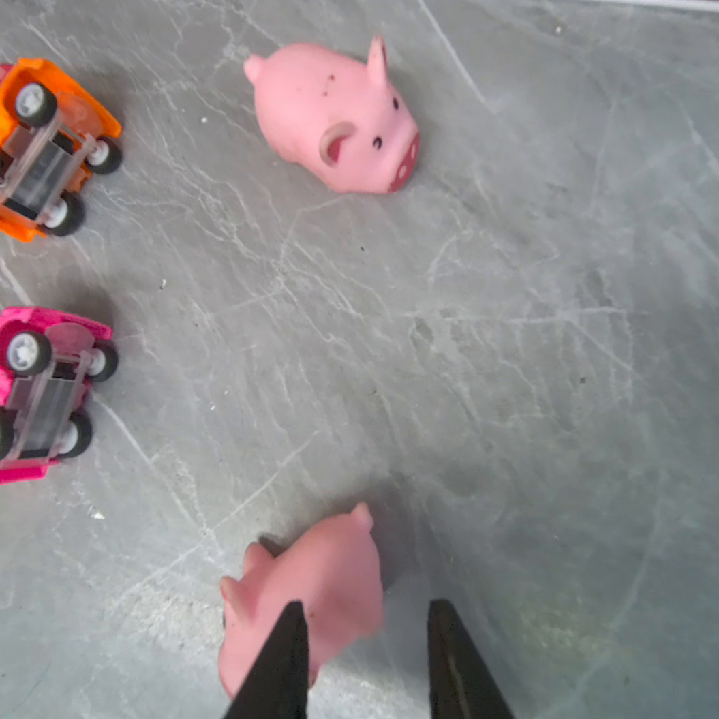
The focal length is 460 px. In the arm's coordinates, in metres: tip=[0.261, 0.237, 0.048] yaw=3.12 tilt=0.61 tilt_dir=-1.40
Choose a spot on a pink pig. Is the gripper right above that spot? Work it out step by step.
Pink pig: at (330, 575)
Where the gripper would land: (373, 585)
Gap right in the picture: about -0.010 m
Gap up in the picture: about 0.004 m
Picture right, in the arm's axes = (cos(yaw), sin(yaw)) = (cos(3.12), sin(3.12)) = (-1.000, 0.022)
Picture up, in the arm's axes = (-sin(yaw), cos(yaw)) = (-0.022, -1.000)
Move = gap right * picture right + gap up * picture up = -0.010 * (-1.000, 0.022) + 0.004 * (-0.022, -1.000) = (0.010, -0.004) m
New position = tip + move = (0.261, 0.237) + (0.010, -0.004) = (0.271, 0.233) m
Length of the move = sqrt(0.010^2 + (-0.004)^2) = 0.011 m
Lined up (within 0.02 m)? 0.011 < 0.02, so yes
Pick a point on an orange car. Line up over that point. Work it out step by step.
Orange car: at (19, 148)
Where the gripper would land: (373, 585)
Gap right in the picture: about -0.098 m
Gap up in the picture: about 0.111 m
Picture right, in the arm's axes = (cos(yaw), sin(yaw)) = (cos(3.12), sin(3.12)) = (-1.000, 0.022)
Picture up, in the arm's axes = (-sin(yaw), cos(yaw)) = (-0.022, -1.000)
Move = gap right * picture right + gap up * picture up = -0.098 * (-1.000, 0.022) + 0.111 * (-0.022, -1.000) = (0.096, -0.113) m
New position = tip + move = (0.261, 0.237) + (0.096, -0.113) = (0.357, 0.124) m
Length of the move = sqrt(0.096^2 + (-0.113)^2) = 0.148 m
Lined up to begin with (within 0.02 m)? 0.148 >= 0.02, so no
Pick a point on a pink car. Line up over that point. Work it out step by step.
Pink car: at (12, 394)
Where the gripper would land: (373, 585)
Gap right in the picture: about -0.093 m
Gap up in the picture: about 0.046 m
Picture right, in the arm's axes = (cos(yaw), sin(yaw)) = (cos(3.12), sin(3.12)) = (-1.000, 0.022)
Picture up, in the arm's axes = (-sin(yaw), cos(yaw)) = (-0.022, -1.000)
Move = gap right * picture right + gap up * picture up = -0.093 * (-1.000, 0.022) + 0.046 * (-0.022, -1.000) = (0.092, -0.048) m
New position = tip + move = (0.261, 0.237) + (0.092, -0.048) = (0.353, 0.189) m
Length of the move = sqrt(0.092^2 + (-0.048)^2) = 0.104 m
Lined up to begin with (within 0.02 m)? 0.104 >= 0.02, so no
